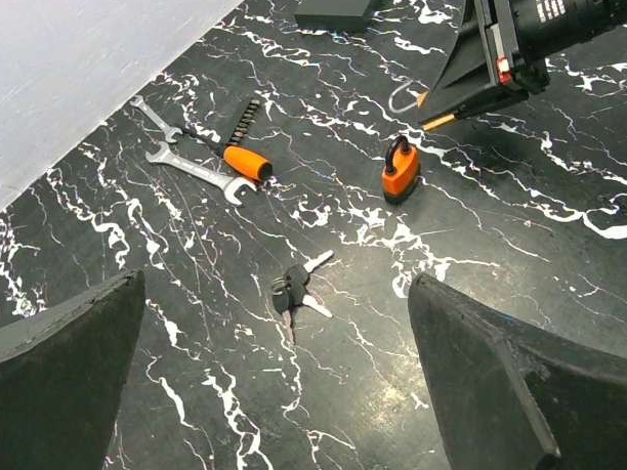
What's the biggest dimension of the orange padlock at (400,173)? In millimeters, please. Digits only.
67
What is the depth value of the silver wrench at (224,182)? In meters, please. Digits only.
0.516
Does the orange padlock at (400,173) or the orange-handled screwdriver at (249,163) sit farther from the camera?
orange-handled screwdriver
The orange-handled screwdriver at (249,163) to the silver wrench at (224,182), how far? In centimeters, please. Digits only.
4.3
